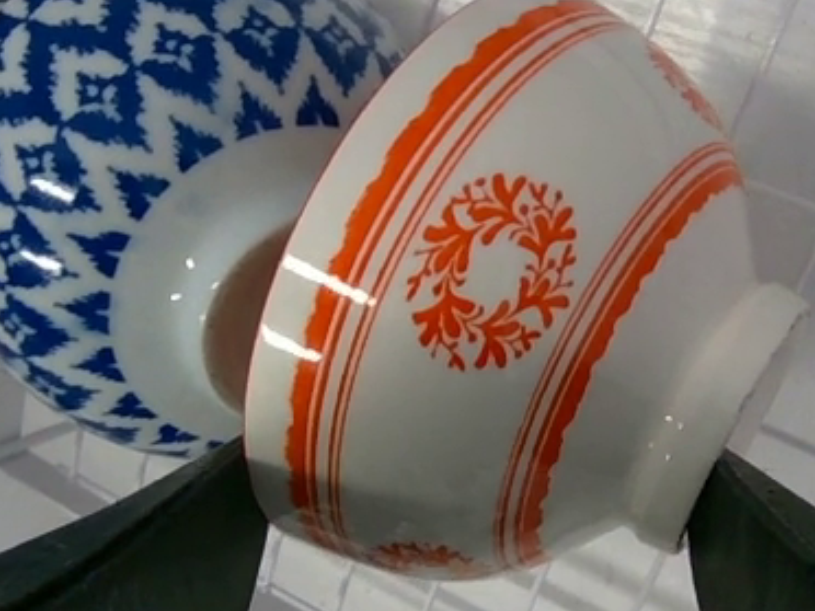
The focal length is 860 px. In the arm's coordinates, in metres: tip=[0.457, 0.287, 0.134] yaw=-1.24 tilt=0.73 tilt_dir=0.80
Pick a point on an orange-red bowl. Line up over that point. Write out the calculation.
Orange-red bowl: at (487, 290)
Going straight down, the gripper lands at: (473, 458)
Gap right in the picture ≈ 0.013 m
Gap up in the picture ≈ 0.034 m
Picture right, in the arm's axes = (cos(yaw), sin(yaw)) = (cos(-1.24), sin(-1.24)) = (0.325, -0.946)
Picture up, in the arm's axes = (-sin(yaw), cos(yaw)) = (0.946, 0.325)
Move = gap right × picture right + gap up × picture up = 0.013 × (0.325, -0.946) + 0.034 × (0.946, 0.325) = (0.036, -0.001) m
Target = tip + move = (0.457, 0.287) + (0.036, -0.001) = (0.493, 0.286) m
Length of the move = √(0.036² + (-0.001)²) = 0.036 m
Lined up already (within 0.02 m)? 0.036 ≥ 0.02, so no
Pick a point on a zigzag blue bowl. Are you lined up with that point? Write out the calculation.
Zigzag blue bowl: at (117, 114)
Going straight down, the gripper lands at: (473, 458)
Gap right in the picture ≈ -0.056 m
Gap up in the picture ≈ 0.057 m
Picture right, in the arm's axes = (cos(yaw), sin(yaw)) = (cos(-1.24), sin(-1.24)) = (0.325, -0.946)
Picture up, in the arm's axes = (-sin(yaw), cos(yaw)) = (0.946, 0.325)
Move = gap right × picture right + gap up × picture up = -0.056 × (0.325, -0.946) + 0.057 × (0.946, 0.325) = (0.036, 0.072) m
Target = tip + move = (0.457, 0.287) + (0.036, 0.072) = (0.493, 0.359) m
Length of the move = √(0.036² + 0.072²) = 0.080 m
Lined up (within 0.02 m)? 0.080 ≥ 0.02, so no
